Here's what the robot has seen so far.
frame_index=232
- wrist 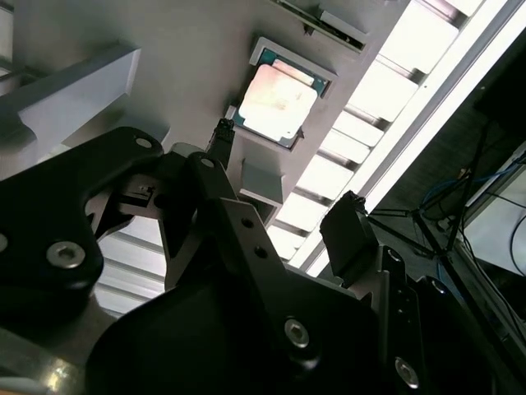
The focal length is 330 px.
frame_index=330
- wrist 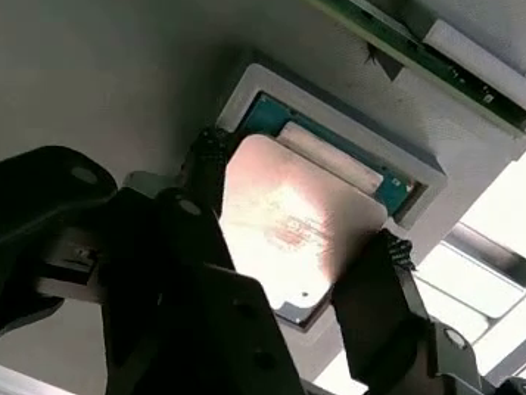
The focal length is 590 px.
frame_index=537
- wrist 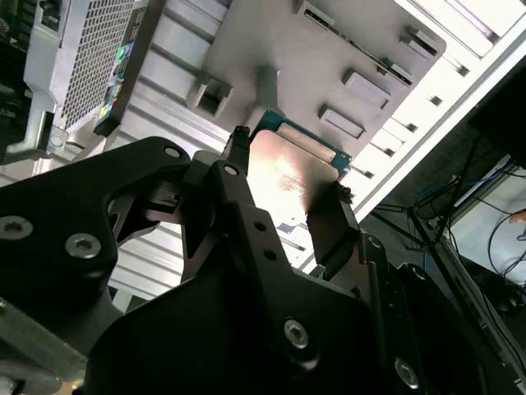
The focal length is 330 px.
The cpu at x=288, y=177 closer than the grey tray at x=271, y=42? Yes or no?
yes
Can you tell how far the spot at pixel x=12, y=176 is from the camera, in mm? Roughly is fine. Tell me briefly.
255 mm or so.
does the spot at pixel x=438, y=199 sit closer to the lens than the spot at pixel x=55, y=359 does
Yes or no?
no
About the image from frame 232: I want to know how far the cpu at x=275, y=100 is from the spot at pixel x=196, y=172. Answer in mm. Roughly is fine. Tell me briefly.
Looks like 128 mm.
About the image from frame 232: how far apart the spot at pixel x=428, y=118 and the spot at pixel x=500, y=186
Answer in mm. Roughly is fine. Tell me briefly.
Estimated: 1095 mm.
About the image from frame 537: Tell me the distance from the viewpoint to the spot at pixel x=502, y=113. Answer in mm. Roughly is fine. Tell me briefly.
Roughly 1156 mm from the viewpoint.
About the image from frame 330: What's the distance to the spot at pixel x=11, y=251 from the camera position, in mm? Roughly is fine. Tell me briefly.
88 mm.
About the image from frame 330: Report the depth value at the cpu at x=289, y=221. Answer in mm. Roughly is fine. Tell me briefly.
About 149 mm from the camera.
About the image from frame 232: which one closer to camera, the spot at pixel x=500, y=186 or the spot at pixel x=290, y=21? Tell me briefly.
The nearer one is the spot at pixel x=290, y=21.
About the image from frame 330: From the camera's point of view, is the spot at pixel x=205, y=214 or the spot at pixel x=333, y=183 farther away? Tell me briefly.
That's the spot at pixel x=333, y=183.
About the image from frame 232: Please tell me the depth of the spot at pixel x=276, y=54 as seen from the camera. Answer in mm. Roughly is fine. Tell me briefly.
That's 202 mm.
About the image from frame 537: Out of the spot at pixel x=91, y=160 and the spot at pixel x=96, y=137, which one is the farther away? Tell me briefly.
My answer is the spot at pixel x=96, y=137.
